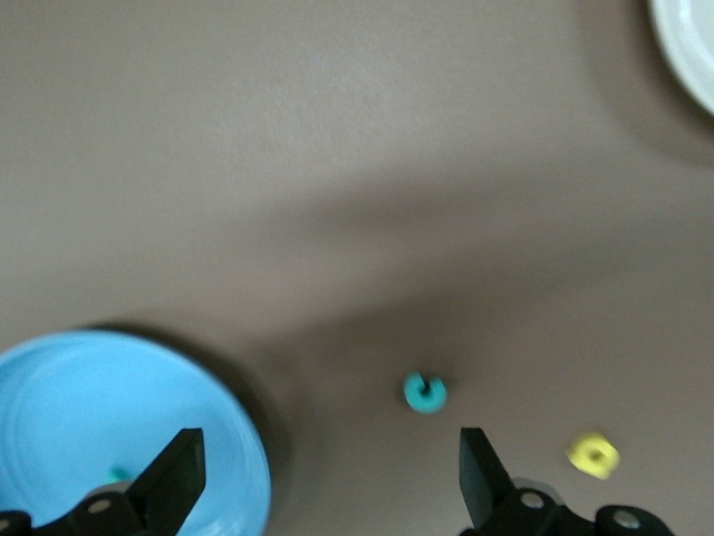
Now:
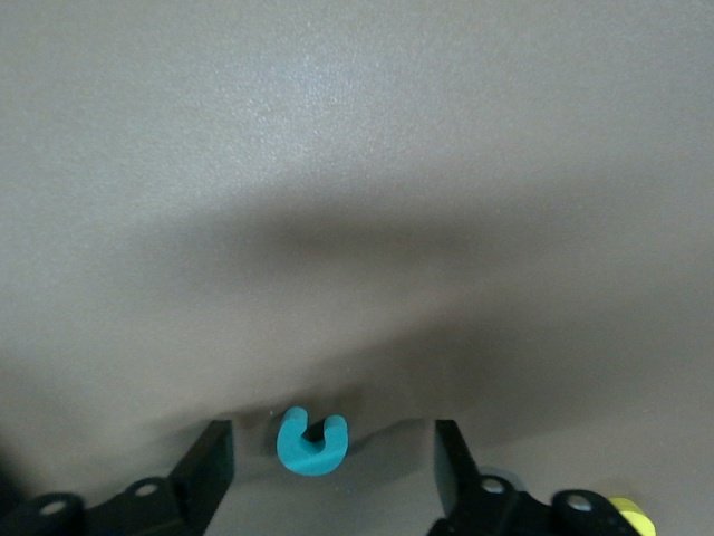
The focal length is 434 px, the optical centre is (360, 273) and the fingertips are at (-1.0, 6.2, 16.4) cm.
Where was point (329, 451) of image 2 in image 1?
[435, 399]
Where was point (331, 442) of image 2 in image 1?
[436, 394]
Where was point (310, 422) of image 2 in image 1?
[422, 382]
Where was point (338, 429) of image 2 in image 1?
[439, 385]
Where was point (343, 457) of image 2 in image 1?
[443, 402]
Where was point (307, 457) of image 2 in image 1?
[423, 401]
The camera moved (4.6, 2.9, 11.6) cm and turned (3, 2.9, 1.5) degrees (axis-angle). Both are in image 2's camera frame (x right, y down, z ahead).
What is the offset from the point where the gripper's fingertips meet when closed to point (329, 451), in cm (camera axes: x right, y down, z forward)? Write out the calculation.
In image 1: (435, 399)
Lens distortion: small
Without the rotation = (435, 399) rotated by (-3, -2.9, -1.5) degrees = (417, 421)
Shift in x = 417 - 329 = 88 px
Pixels from centre = 417 - 360 = 57 px
Depth = (focal length * move right - pixels from centre * move ahead) / shift = (434 * 4.6 - 57 * 11.6) / 88 = (1996.4 - 661.2) / 88 = 1335.2 / 88 = 15.2 cm
Right of the camera = (x - centre x) * depth / focal length = (329 - 360) * 15.2 / 434 = -1.1 cm
Down from the camera = (y - centre y) * depth / focal length = (451 - 273) * 15.2 / 434 = 6.2 cm
From the fingertips = (right, down, depth) - fingertips = (-1.1, 6.2, 15.2) - (-1.0, 6.2, 16.4) = (-0.1, 0.0, -1.2) cm
Between the fingers? yes
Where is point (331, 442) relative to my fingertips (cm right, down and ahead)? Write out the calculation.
In image 1: (436, 394)
Lens distortion: small
Without the rotation = (436, 394) rotated by (-3, -2.9, -1.5) degrees = (418, 416)
Shift in x = 418 - 331 = 87 px
Pixels from centre = 418 - 360 = 58 px
Depth = (focal length * move right - pixels from centre * move ahead) / shift = (434 * 4.6 - 58 * 11.6) / 87 = (1996.4 - 672.8) / 87 = 1323.6 / 87 = 15.2 cm
Right of the camera = (x - centre x) * depth / focal length = (331 - 360) * 15.2 / 434 = -1.0 cm
Down from the camera = (y - centre y) * depth / focal length = (442 - 273) * 15.2 / 434 = 5.9 cm
From the fingertips = (right, down, depth) - fingertips = (-1.0, 5.9, 15.2) - (-1.0, 6.2, 16.4) = (0.0, -0.3, -1.2) cm
Between the fingers? yes
